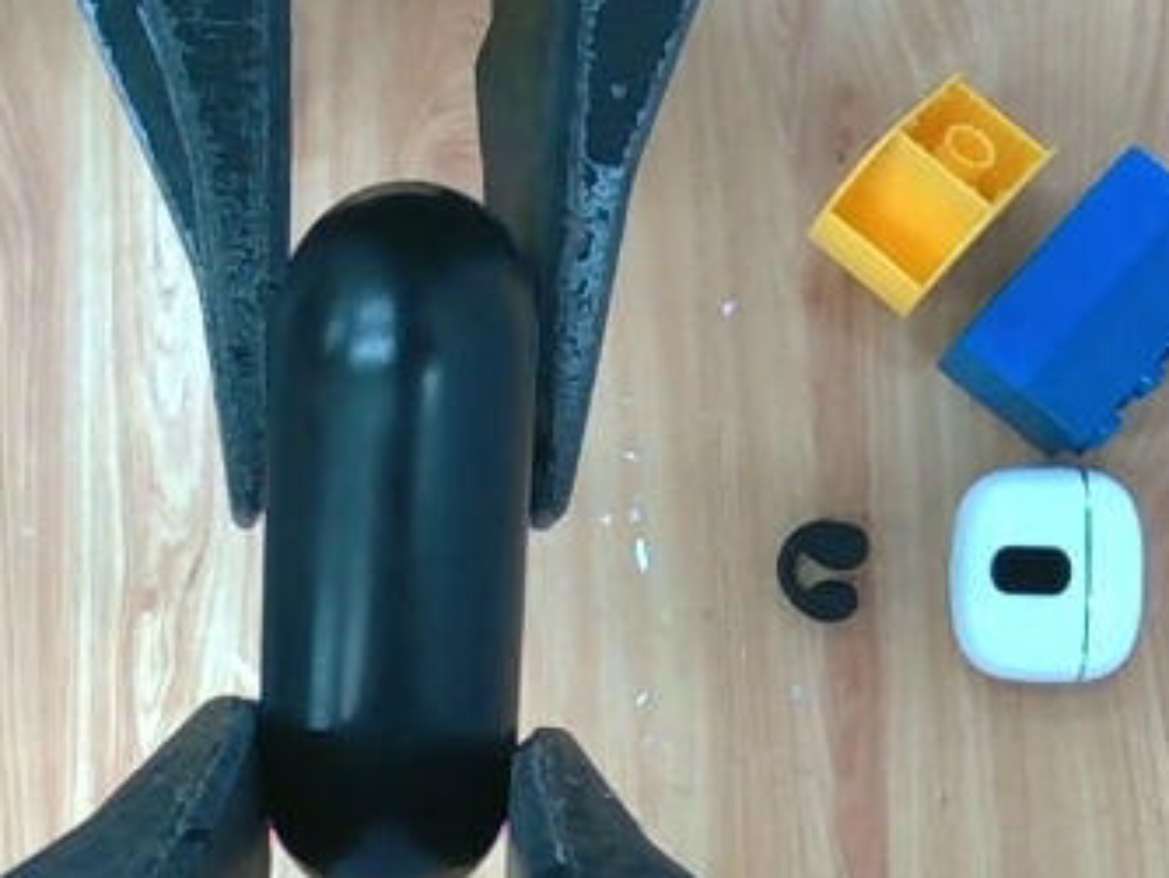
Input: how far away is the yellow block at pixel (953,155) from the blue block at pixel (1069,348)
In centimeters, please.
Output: 5.4cm
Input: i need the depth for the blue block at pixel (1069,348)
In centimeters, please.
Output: 36.1cm
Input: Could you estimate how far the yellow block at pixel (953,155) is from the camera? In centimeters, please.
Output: 35.7cm
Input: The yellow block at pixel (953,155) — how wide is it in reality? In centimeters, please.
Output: 3.1cm
